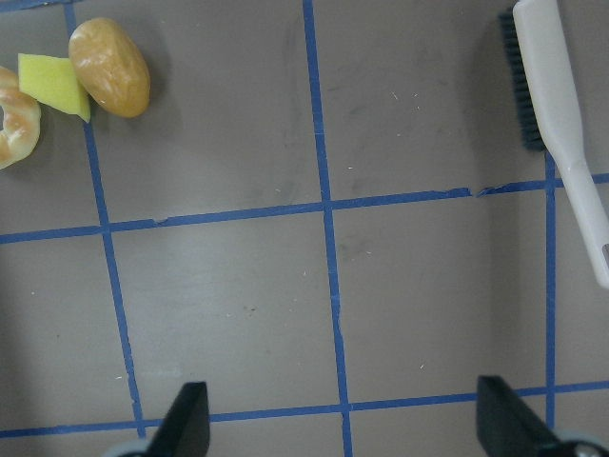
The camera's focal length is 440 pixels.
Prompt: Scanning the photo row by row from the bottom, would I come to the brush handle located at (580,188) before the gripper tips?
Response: no

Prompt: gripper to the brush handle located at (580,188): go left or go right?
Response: right

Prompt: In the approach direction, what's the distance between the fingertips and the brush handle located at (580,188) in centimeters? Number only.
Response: 25.4

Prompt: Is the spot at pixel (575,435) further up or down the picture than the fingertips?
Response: down

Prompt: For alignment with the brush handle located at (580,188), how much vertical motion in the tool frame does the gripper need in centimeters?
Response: up by 7.0

